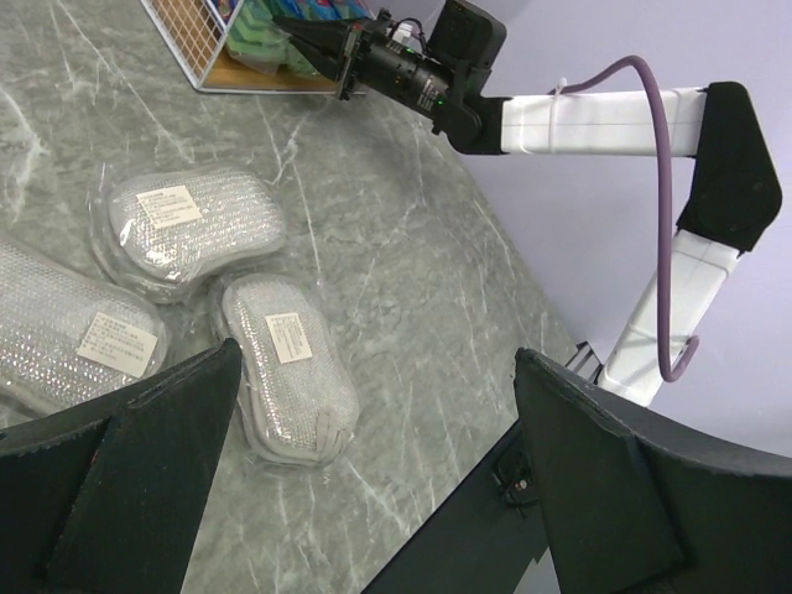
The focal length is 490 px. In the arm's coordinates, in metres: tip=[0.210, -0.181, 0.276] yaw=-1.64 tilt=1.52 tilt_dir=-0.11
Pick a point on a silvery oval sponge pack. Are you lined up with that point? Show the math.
Silvery oval sponge pack: pixel (298, 395)
Spot straight below the gripper: (135, 509)
Offset right in the picture ≈ 0.078 m
Offset up in the picture ≈ 0.085 m
Picture right, in the arm's axes = (cos(yaw), sin(yaw)) = (cos(-1.64), sin(-1.64)) = (-0.069, -0.998)
Picture up, in the arm's axes = (-sin(yaw), cos(yaw)) = (0.998, -0.069)
Move = offset right × picture right + offset up × picture up = 0.078 × (-0.069, -0.998) + 0.085 × (0.998, -0.069) = (0.079, -0.084) m
Target = tip + move = (0.210, -0.181) + (0.079, -0.084) = (0.289, -0.265) m
Length of the move = √(0.079² + (-0.084)²) = 0.115 m
Lined up (within 0.02 m)? 0.115 ≥ 0.02, so no
